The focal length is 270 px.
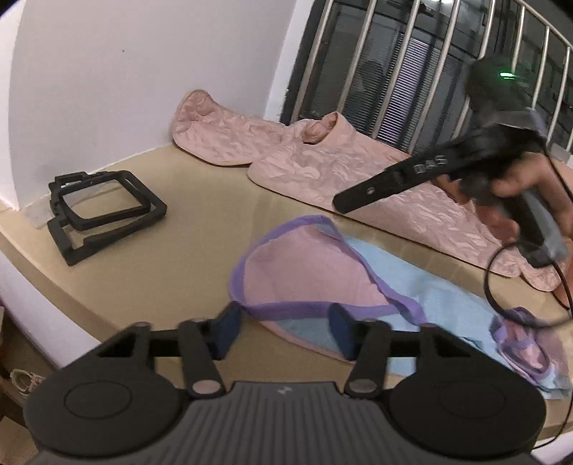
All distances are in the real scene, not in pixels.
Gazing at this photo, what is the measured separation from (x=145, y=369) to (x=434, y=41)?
42.65 inches

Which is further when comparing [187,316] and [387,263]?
[387,263]

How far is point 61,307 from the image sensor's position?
0.144 m

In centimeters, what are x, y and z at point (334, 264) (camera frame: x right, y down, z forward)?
(4.5, 1.9, 24.9)

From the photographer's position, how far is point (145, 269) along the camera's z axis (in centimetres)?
18.8

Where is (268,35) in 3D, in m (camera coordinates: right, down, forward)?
(-0.055, -0.638, 0.633)

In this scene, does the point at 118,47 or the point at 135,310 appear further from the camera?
the point at 118,47

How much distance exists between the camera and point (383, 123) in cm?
81.9

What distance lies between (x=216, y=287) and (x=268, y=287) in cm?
4.0

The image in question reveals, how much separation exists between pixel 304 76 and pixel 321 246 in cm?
73.5

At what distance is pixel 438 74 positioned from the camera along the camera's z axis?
63.1cm

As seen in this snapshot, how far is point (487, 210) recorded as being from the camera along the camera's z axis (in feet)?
0.563

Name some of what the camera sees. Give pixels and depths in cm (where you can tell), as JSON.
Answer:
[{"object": "beige table", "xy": [161, 257], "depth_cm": 20.4}, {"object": "small pink garment", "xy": [304, 272], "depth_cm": 23.1}, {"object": "black cable", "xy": [487, 284]}, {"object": "barred window", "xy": [394, 71]}, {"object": "pink quilted blanket", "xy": [322, 161]}]

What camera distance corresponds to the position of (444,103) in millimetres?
729

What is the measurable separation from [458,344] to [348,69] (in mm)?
913

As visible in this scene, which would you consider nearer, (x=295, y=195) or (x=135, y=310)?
(x=135, y=310)

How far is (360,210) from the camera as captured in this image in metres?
0.366

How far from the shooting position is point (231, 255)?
23.2cm
